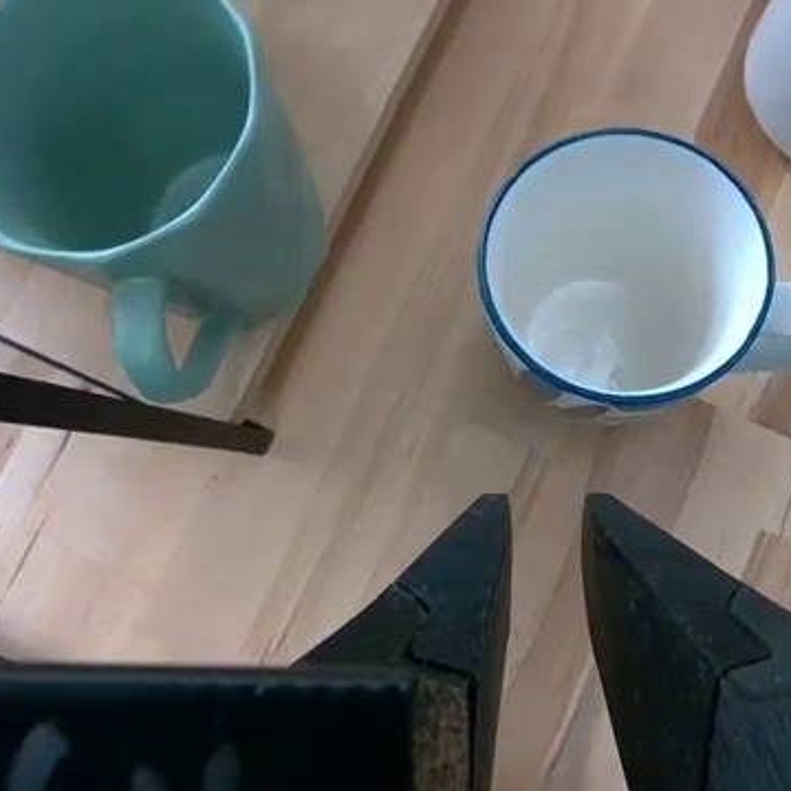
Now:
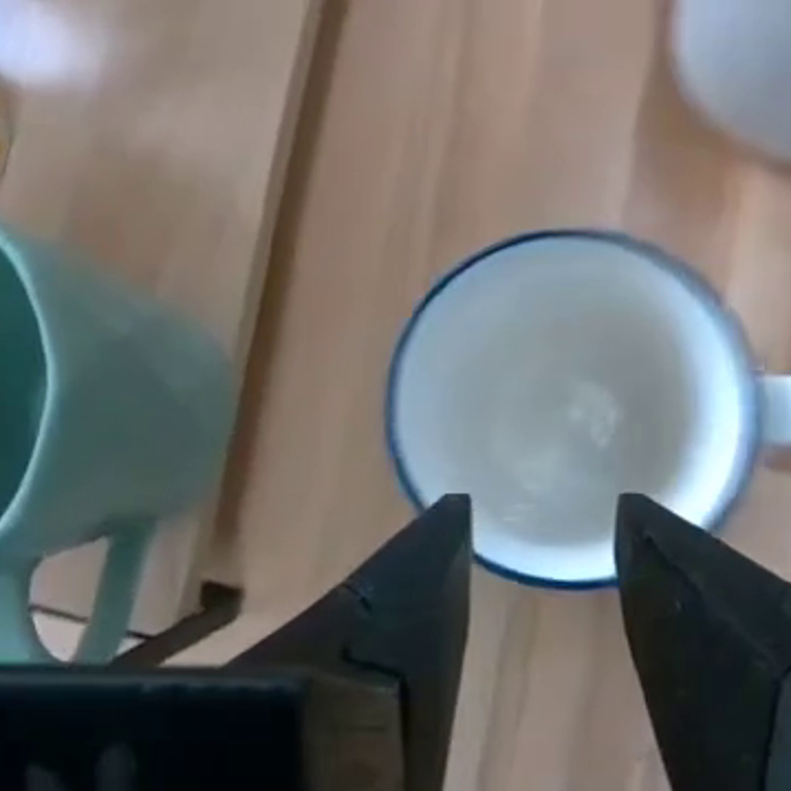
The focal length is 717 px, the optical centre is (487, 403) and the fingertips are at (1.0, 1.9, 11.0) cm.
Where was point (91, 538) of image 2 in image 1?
[195, 306]
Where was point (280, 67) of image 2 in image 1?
out of view
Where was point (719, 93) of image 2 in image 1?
[771, 105]
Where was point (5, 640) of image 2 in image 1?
[141, 337]
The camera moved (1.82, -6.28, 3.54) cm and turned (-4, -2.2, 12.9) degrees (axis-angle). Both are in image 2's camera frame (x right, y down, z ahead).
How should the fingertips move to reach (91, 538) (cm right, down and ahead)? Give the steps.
In image 1: (195, 306)
Lens distortion: small
Without the rotation = (195, 306) rotated by (4, 2.2, -12.9) degrees = (204, 321)
Parallax in y = 321 - 538 = -217 px
Pixels from centre = 321 - 403 = -82 px
Depth = (focal length · move down - pixels from centre · move ahead) / parallax = (717 · (-6.28) - (-82) · 3.54) / (-217) = (-4502.76 - (-290.28)) / (-217) = -4212.48 / (-217) = 19.4 cm
Right of the camera = (x - centre x) · depth / focal length = (91 - 487) · 19.4 / 717 = -10.7 cm
Down from the camera = (y - centre y) · depth / focal length = (538 - 403) · 19.4 / 717 = 3.7 cm
Offset = (right, down, depth) - fingertips = (-10.7, 3.7, 19.4) - (1.0, 1.9, 11.0) = (-11.7, 1.8, 8.4) cm
Between the fingers? no
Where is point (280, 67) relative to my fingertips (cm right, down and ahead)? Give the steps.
In image 1: out of view, so can't triangulate
Depth ≈ 24.4 cm
Right of the camera ≈ -7.1 cm
Down from the camera ≈ -11.6 cm
Offset = (right, down, depth) - fingertips = (-7.1, -11.6, 24.4) - (1.0, 1.9, 11.0) = (-8.1, -13.5, 13.4) cm
Between the fingers? no
